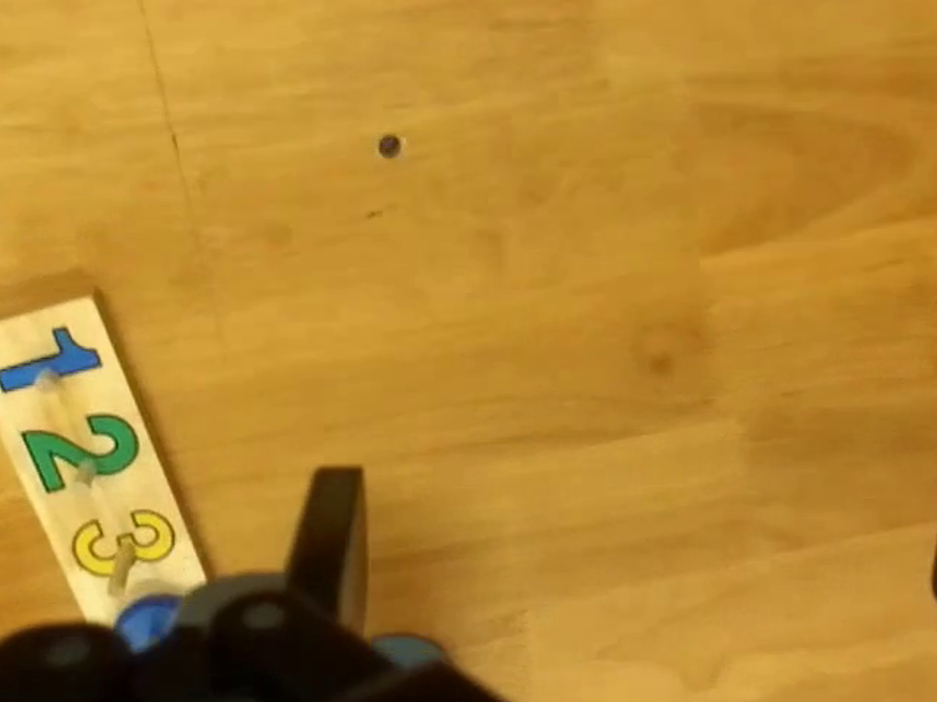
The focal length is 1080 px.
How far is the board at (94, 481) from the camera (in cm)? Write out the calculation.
Actual span ≈ 13.4 cm
Edge pixels: (23, 315), (149, 609)
Apparent span = √((149 - 23)² + (609 - 315)²) = 320 px
Distance from the camera = focal length × actual span / apparent span = 1080 × 13.4 / 320 = 45.2 cm
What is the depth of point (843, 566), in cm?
52.3
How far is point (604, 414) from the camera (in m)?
0.474
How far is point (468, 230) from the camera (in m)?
0.434
